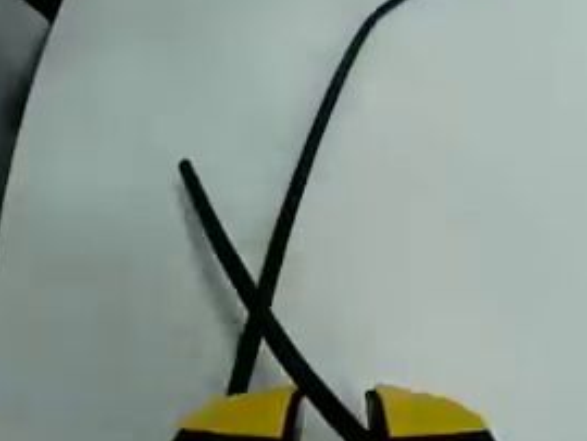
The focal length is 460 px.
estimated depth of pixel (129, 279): 16.5 centimetres
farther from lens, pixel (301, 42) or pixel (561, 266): Pixel (301, 42)
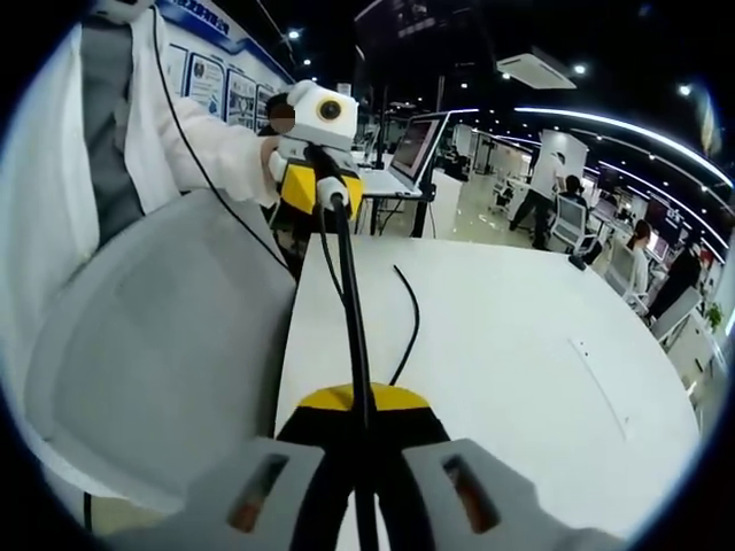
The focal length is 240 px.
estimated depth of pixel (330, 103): 20.3 centimetres
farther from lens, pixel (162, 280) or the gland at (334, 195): Pixel (162, 280)
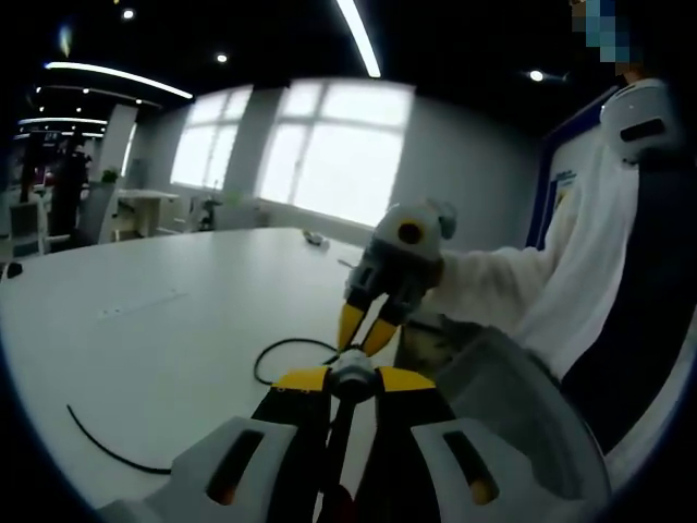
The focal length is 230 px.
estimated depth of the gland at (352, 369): 9.6 centimetres
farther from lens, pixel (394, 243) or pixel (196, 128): Pixel (196, 128)
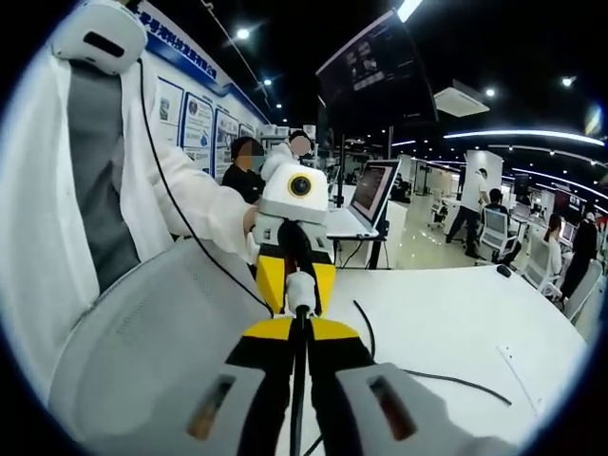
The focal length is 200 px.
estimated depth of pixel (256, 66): 217.9 centimetres
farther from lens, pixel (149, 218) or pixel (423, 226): Pixel (423, 226)
